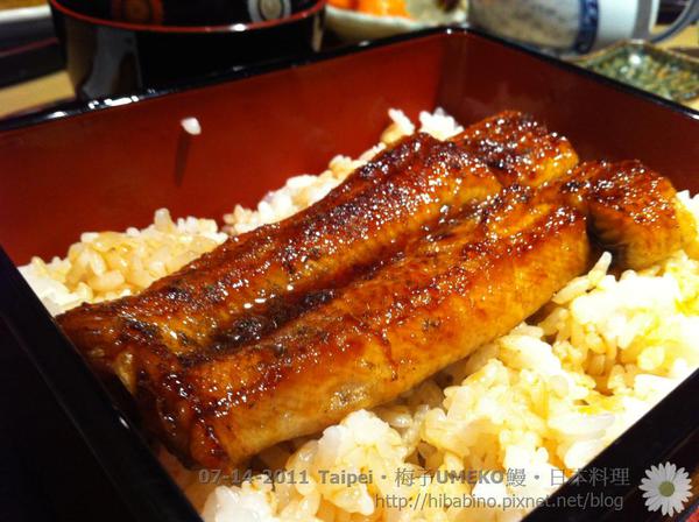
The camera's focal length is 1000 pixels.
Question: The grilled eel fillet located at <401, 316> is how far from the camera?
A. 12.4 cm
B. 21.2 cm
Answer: B

